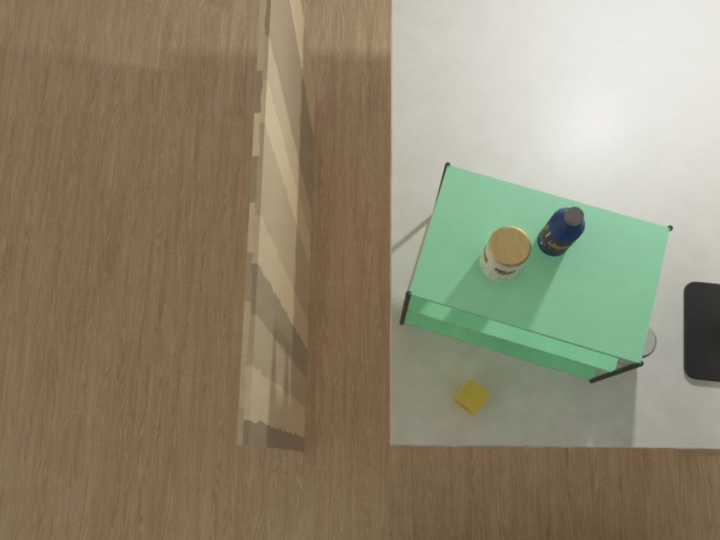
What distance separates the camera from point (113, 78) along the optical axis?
2.506 meters

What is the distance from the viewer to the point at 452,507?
7.017 feet

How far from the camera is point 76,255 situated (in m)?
2.348

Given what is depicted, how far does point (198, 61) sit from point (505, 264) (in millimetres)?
1670

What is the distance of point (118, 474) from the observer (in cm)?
217.5

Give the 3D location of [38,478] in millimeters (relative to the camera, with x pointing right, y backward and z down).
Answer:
(-960, -2175, 621)

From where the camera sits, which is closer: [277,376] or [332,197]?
[277,376]

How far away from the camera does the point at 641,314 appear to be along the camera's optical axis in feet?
4.353

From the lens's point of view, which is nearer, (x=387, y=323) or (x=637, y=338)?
(x=637, y=338)

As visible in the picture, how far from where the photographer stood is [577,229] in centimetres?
124.0

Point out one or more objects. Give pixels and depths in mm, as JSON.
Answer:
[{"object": "bottle", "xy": [561, 231], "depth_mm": 1247}, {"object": "can", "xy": [505, 253], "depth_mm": 1245}]

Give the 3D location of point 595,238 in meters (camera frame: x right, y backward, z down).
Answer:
(0.440, -1.364, -0.060)

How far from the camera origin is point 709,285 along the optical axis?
163.4 centimetres

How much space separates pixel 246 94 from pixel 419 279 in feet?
4.538

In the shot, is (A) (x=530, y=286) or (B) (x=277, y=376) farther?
(B) (x=277, y=376)

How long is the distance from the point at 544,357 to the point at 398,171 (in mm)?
543

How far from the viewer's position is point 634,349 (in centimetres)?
131.1

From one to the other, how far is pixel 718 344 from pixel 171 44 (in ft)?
6.448
